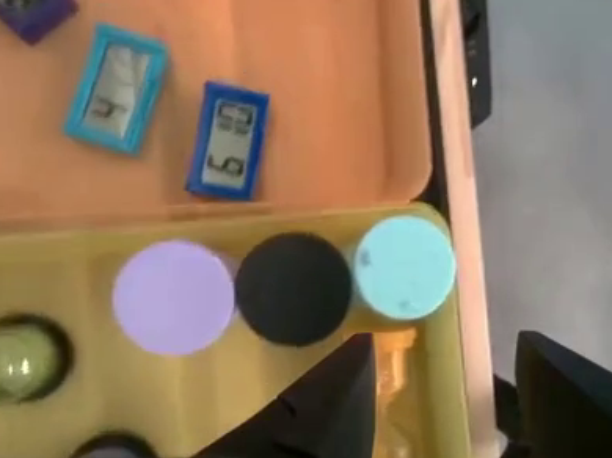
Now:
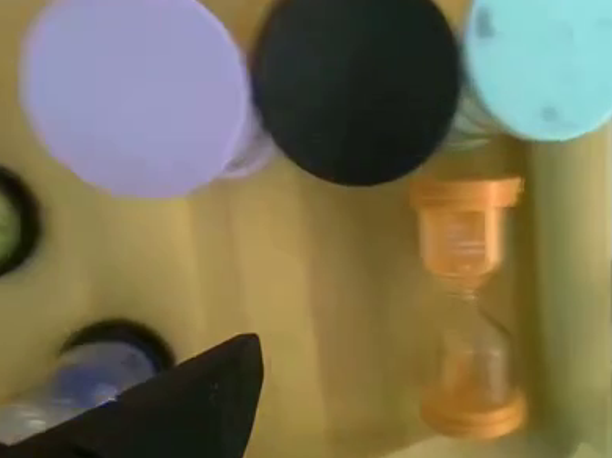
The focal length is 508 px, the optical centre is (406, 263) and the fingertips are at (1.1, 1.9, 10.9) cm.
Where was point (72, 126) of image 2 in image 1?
[138, 319]
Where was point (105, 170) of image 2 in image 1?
[153, 341]
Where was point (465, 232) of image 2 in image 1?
[380, 365]
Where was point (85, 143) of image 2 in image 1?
[144, 327]
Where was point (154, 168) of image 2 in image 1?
[180, 340]
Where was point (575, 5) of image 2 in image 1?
[415, 247]
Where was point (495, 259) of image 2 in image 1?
[398, 384]
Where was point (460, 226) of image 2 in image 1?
[378, 361]
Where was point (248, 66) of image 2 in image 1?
[234, 284]
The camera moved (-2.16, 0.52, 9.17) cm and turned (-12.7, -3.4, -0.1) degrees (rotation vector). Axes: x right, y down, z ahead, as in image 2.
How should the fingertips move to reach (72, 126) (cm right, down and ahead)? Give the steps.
Match in image 1: (138, 319)
Lens distortion: small
With the camera's turn undone = (138, 319) rotated by (12.7, 3.4, 0.1) degrees = (175, 205)
Shift in x = 175 - 72 = 103 px
Pixels from centre = 175 - 406 = -231 px
Depth = (focal length * move right - pixels from centre * move ahead) / shift = (508 * (-2.16) - (-231) * 9.17) / 103 = (-1097.28 - (-2118.27)) / 103 = 1020.99 / 103 = 9.9 cm
Right of the camera = (x - centre x) * depth / focal length = (72 - 406) * 9.9 / 508 = -6.5 cm
Down from the camera = (y - centre y) * depth / focal length = (126 - 263) * 9.9 / 508 = -2.7 cm
From the fingertips = (right, down, depth) - fingertips = (-6.5, -2.7, 9.9) - (1.1, 1.9, 10.9) = (-7.6, -4.6, -1.0) cm
Is that point where the fingertips would close? no
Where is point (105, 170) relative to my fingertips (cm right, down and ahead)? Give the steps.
Match in image 1: (153, 341)
Lens distortion: small
With the camera's turn undone = (153, 341) rotated by (12.7, 3.4, 0.1) degrees = (192, 227)
Shift in x = 192 - 105 = 87 px
Pixels from centre = 192 - 406 = -214 px
Depth = (focal length * move right - pixels from centre * move ahead) / shift = (508 * (-2.16) - (-214) * 9.17) / 87 = (-1097.28 - (-1962.38)) / 87 = 865.1 / 87 = 9.9 cm
Right of the camera = (x - centre x) * depth / focal length = (105 - 406) * 9.9 / 508 = -5.9 cm
Down from the camera = (y - centre y) * depth / focal length = (170 - 263) * 9.9 / 508 = -1.8 cm
From the fingertips = (right, down, depth) - fingertips = (-5.9, -1.8, 9.9) - (1.1, 1.9, 10.9) = (-7.0, -3.7, -1.0) cm
Is that point where the fingertips would close? no
